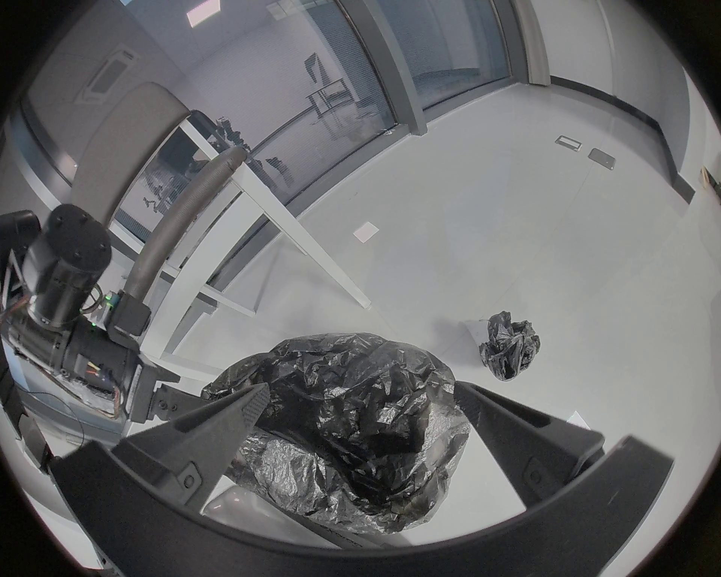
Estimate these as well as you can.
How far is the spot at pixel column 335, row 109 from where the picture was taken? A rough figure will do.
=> approximately 73 centimeters
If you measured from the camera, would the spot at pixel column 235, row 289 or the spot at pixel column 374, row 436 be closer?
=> the spot at pixel column 374, row 436
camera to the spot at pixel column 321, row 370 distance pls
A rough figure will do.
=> approximately 20 centimeters
